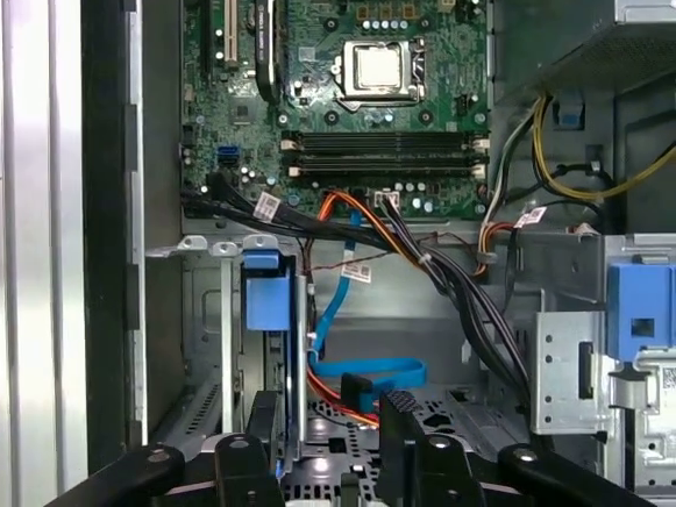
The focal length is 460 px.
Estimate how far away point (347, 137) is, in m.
0.368
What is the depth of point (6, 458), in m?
0.398
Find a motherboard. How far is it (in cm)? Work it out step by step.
Pixel: (335, 62)
Edge pixels: (183, 84), (486, 84)
Span in pixels = 486 − 183 = 303 px
Physical span ≈ 24.5 cm
Depth = focal length × physical span ÷ span in pixels = 460 × 24.5 ÷ 303 = 37.2 cm
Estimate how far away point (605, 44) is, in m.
0.255
